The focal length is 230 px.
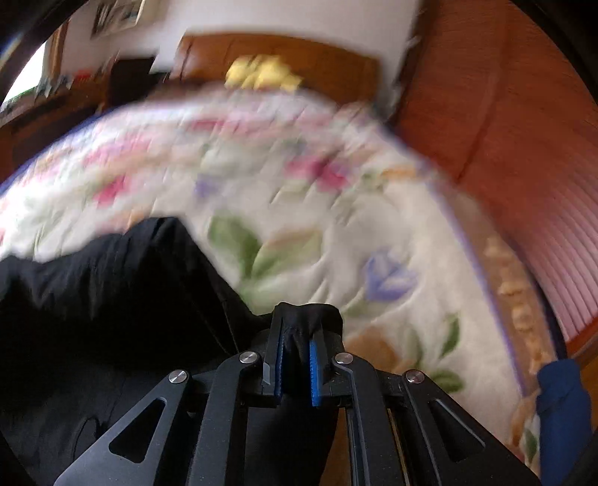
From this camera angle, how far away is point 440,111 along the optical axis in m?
0.74

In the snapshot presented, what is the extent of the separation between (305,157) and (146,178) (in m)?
0.34

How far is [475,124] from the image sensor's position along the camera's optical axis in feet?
1.80

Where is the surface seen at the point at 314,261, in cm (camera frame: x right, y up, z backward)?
(2.2, -0.6, -27.4)

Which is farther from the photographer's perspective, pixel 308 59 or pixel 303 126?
pixel 308 59

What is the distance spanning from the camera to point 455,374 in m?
0.19

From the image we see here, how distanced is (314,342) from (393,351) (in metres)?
0.16

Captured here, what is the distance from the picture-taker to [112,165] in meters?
0.37

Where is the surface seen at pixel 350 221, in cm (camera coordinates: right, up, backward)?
(8.2, 5.2, -34.5)

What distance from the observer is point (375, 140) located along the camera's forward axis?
76.9 cm

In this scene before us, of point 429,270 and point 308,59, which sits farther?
point 308,59

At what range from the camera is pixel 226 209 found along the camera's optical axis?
0.32m

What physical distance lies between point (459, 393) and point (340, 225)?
27.0 cm

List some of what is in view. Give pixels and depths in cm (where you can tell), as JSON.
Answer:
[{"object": "black garment", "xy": [112, 299]}, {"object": "bedspread", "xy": [336, 224], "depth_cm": 33.4}, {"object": "blue cloth", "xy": [564, 404]}]

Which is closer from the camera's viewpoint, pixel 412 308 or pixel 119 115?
pixel 412 308

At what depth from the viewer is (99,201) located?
283 millimetres

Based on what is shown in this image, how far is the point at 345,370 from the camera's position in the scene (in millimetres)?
71

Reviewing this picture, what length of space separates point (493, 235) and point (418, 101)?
3.266 feet
